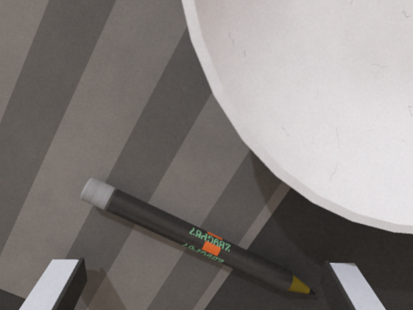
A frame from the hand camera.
Would the spot at pixel (219, 191) be more than 33 centimetres from the camera in this shot? Answer: No
Could you work out the distance between the pen at (189, 236) and the spot at pixel (289, 232)? In centimeters, please. No need to be exact. Digits only. Answer: 5
What's the camera's distance to the pen at (189, 236)? In centimeters, please. No need to be exact. Digits only. Answer: 13
Could you estimate how far the spot at pixel (14, 73) is from the camera? In centimeters, please. No need to be exact. Digits only. Answer: 12
Tell me: the spot at pixel (289, 232) or the spot at pixel (44, 11), which is nearer the camera? Answer: spot at pixel (44, 11)
